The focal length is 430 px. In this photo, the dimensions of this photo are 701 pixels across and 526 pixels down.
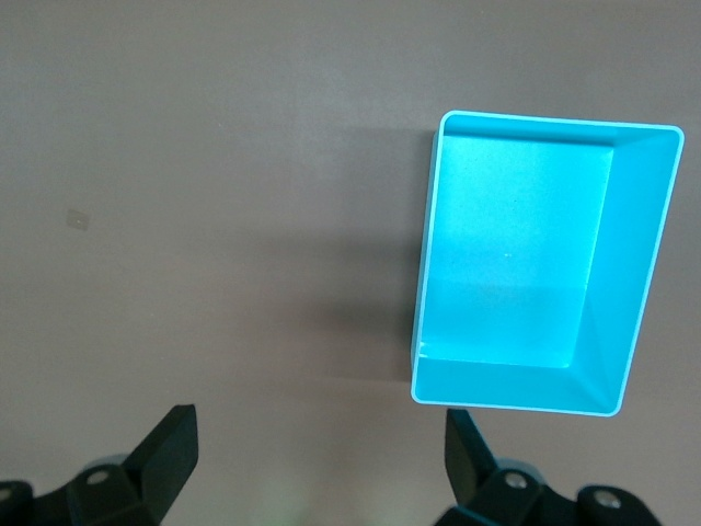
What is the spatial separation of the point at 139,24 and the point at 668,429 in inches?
34.59

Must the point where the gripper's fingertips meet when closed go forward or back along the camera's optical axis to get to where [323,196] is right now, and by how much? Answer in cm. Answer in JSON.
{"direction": "forward", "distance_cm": 37.3}

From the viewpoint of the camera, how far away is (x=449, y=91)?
0.507 meters

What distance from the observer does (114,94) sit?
51.6cm

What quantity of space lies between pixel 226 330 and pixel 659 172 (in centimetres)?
55.0

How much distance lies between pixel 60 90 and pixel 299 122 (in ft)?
0.973

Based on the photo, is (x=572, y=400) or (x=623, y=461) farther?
(x=623, y=461)

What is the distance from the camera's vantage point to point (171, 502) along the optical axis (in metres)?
0.130

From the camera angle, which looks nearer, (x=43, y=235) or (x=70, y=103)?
(x=70, y=103)

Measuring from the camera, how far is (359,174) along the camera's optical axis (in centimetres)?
53.0

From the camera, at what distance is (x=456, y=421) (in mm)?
135

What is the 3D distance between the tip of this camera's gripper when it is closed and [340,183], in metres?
0.403

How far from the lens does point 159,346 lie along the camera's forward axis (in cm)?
58.7

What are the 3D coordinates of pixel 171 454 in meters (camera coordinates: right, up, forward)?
(-0.056, -0.058, 0.128)

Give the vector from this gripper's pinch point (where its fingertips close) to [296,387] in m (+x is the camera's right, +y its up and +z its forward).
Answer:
(-0.069, -0.113, 0.431)

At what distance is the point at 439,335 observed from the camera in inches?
22.67

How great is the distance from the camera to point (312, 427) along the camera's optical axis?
609 mm

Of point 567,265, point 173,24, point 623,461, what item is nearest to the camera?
point 173,24

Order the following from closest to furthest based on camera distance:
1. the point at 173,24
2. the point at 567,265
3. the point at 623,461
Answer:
the point at 173,24 → the point at 567,265 → the point at 623,461

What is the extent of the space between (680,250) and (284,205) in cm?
51.4

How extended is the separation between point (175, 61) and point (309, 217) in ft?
0.804

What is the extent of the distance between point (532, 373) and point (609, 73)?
1.256ft

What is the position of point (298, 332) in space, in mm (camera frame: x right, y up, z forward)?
(-75, -92, 578)

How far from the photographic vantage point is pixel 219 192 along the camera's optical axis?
21.21 inches

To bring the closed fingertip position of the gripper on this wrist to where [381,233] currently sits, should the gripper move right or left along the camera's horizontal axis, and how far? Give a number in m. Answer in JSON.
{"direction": "right", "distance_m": 0.047}

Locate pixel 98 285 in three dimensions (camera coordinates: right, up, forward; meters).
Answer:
(-0.346, -0.028, 0.570)

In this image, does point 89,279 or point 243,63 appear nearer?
point 243,63
